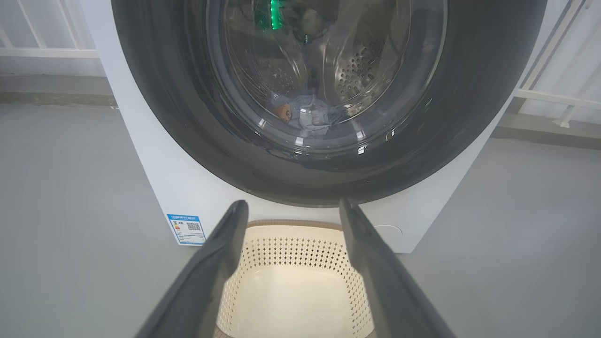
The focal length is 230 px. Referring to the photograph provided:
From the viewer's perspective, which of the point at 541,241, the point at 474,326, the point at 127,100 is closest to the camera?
the point at 127,100

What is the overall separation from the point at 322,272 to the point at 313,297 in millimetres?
58

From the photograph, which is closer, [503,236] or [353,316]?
[353,316]

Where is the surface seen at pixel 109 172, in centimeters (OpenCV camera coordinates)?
(-55.2, 2.7, 64.6)

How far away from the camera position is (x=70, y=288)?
422 millimetres

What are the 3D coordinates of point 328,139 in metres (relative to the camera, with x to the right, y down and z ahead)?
(0.045, -0.038, 0.377)

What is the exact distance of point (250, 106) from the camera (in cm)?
34.5

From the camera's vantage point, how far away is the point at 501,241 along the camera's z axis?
0.60 metres

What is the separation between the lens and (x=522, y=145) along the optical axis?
3.530 ft

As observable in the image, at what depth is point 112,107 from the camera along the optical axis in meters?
0.84

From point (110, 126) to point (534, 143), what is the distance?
184.6cm

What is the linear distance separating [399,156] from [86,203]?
0.75 meters

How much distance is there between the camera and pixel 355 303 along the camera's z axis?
444 millimetres

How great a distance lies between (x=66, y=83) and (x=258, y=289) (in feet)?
3.58

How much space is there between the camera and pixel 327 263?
1.665ft

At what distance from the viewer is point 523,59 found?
249 mm

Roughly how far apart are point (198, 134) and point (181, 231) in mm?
266

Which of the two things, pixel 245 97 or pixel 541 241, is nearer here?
pixel 245 97

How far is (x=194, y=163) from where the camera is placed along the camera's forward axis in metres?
0.37

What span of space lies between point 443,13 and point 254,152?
0.962 ft

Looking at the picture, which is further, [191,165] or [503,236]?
[503,236]

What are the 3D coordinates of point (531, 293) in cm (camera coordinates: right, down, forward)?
(51.5, 29.2, 48.4)

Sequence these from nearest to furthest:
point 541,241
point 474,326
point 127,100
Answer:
point 127,100 < point 474,326 < point 541,241
